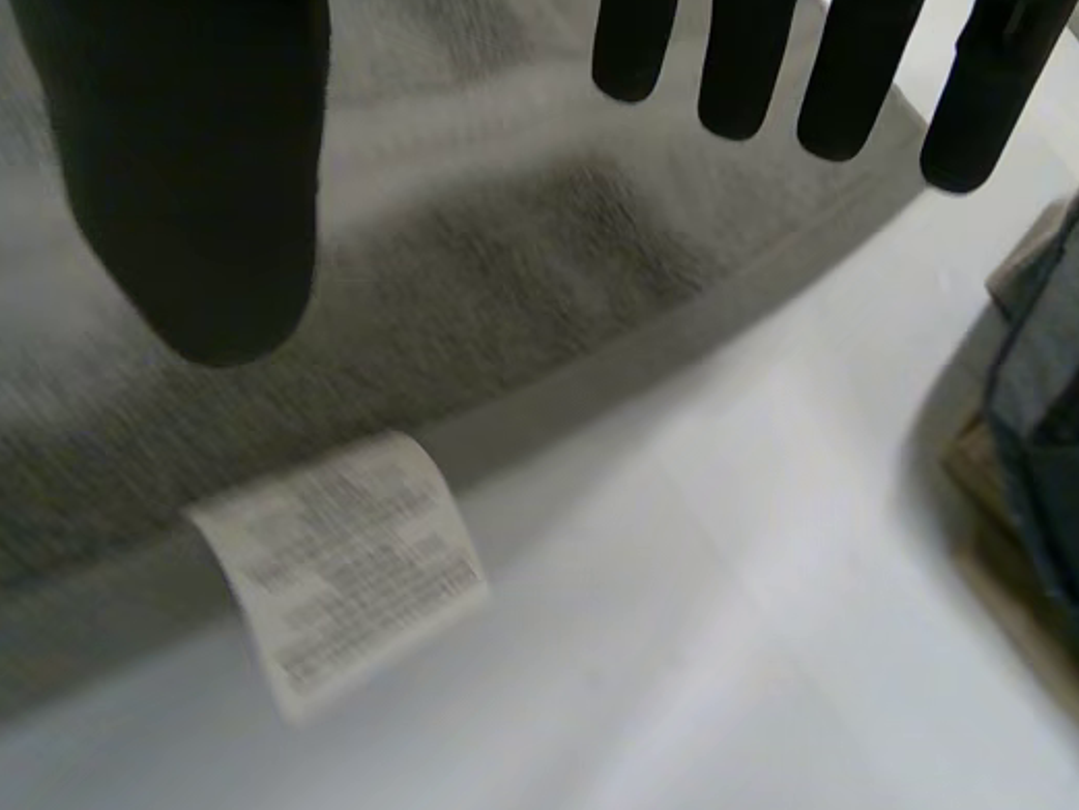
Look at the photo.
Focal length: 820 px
I'm curious how wide the white care label is. I need it in centimetres. Approximately 5.0 centimeters
What is the depth value of the white care label? I need it in centimetres. Approximately 17.6 centimeters
